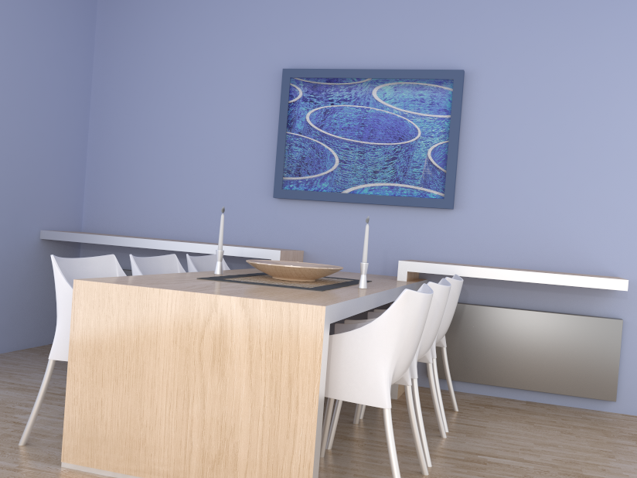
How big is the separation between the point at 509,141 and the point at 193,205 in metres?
2.29

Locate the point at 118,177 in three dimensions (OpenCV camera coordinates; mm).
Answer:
(-1522, -468, 5273)

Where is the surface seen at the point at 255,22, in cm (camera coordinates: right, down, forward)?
(-45, -155, 496)

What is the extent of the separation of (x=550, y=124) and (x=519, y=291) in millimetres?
1076

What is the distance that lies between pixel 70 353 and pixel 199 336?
0.54 metres

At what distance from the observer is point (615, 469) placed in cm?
307

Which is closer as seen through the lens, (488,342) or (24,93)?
(488,342)

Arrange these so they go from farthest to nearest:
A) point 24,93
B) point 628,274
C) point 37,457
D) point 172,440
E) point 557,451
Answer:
point 24,93
point 628,274
point 557,451
point 37,457
point 172,440

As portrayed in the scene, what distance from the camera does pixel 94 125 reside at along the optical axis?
5346 mm

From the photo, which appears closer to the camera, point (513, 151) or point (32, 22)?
point (513, 151)

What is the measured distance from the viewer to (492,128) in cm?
444

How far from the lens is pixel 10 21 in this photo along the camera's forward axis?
4.52 meters

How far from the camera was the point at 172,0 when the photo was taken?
16.9 ft

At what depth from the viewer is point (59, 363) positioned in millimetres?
4453

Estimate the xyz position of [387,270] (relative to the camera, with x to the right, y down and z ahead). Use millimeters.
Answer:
(469, 212, 4631)

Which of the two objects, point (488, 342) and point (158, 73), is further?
point (158, 73)

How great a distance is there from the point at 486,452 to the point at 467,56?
2562 mm

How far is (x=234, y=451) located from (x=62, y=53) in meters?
3.68

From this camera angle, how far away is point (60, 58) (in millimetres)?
5000

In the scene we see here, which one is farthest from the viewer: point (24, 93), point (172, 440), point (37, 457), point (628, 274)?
point (24, 93)

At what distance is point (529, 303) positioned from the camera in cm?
435

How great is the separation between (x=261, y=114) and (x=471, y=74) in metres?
1.49

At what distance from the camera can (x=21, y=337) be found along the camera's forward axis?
4815 mm
